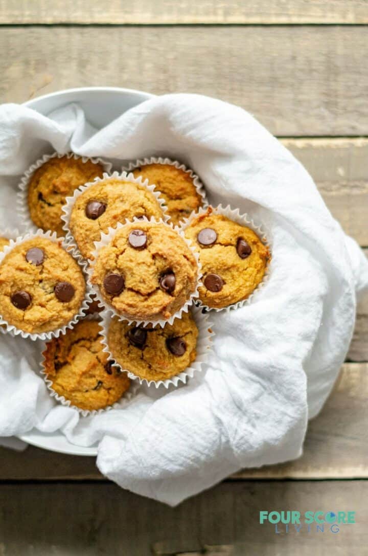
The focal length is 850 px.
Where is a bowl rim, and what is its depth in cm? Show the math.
Position in the image: (56, 437)
Endpoints: (53, 451), (89, 87)
Size in pixels = √((89 - 53)² + (451 - 87)²) = 366 px
Physical size ≈ 25.1 cm
Distance from the camera = focal length × physical size / size in pixels = 850 × 25.1 / 366 = 58.3 cm
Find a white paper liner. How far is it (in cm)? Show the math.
Position in the image: (191, 369)
Endpoints: (103, 350), (211, 348)
Size in pixels = √((211 - 103)² + (350 - 348)²) = 108 px
Physical size ≈ 7.4 cm
Distance from the camera = focal length × physical size / size in pixels = 850 × 7.4 / 108 = 58.2 cm
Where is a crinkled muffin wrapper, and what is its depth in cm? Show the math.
Position in the image: (109, 307)
Endpoints: (101, 235), (187, 311)
Size in pixels = √((187 - 101)² + (311 - 235)²) = 115 px
Physical size ≈ 7.3 cm
Distance from the camera = focal length × physical size / size in pixels = 850 × 7.3 / 115 = 54.0 cm
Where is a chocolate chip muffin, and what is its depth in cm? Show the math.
Position in the image: (145, 271)
Endpoints: (93, 269), (197, 274)
Size in pixels = √((197 - 93)² + (274 - 269)²) = 104 px
Physical size ≈ 6.3 cm
Distance from the camera = focal length × physical size / size in pixels = 850 × 6.3 / 104 = 51.5 cm
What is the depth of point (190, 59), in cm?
64.1
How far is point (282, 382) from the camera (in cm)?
55.5
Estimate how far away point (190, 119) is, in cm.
56.9
